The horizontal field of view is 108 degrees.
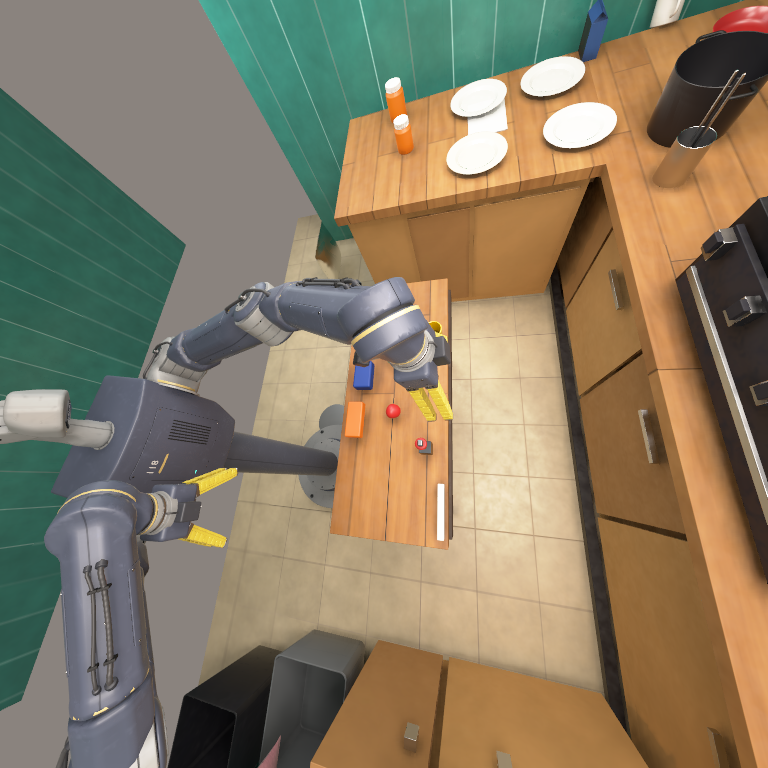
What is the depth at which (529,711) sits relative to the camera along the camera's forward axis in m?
1.065

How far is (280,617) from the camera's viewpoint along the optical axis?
1715 mm

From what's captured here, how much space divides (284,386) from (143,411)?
159.0 centimetres

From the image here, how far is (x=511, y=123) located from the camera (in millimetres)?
1278

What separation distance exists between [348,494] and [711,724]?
1.152m

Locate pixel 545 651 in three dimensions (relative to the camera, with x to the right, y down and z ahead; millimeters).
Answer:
(777, 1287, 1348)

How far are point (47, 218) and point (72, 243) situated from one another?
0.191 m

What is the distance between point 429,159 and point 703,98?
932 mm

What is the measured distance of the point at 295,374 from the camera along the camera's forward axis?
226.2 centimetres

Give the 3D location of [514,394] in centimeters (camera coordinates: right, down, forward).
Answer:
(82.0, 6.6, 176.0)

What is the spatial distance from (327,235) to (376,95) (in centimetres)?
84.9

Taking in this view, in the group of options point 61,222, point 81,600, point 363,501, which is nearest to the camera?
point 81,600

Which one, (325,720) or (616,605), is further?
(325,720)

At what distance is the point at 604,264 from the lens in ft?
4.123

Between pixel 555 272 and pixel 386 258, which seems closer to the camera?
pixel 386 258

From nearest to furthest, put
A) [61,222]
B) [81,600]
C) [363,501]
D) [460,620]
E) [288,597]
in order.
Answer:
1. [81,600]
2. [363,501]
3. [460,620]
4. [288,597]
5. [61,222]

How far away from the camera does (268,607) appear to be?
5.748ft

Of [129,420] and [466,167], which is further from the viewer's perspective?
[466,167]

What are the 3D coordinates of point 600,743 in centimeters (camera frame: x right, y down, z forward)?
(73.5, 122.1, 95.2)

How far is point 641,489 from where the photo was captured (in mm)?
1025

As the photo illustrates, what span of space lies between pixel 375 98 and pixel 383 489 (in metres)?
2.102

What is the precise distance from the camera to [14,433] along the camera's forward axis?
0.513 meters

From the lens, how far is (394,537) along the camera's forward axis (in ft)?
2.979
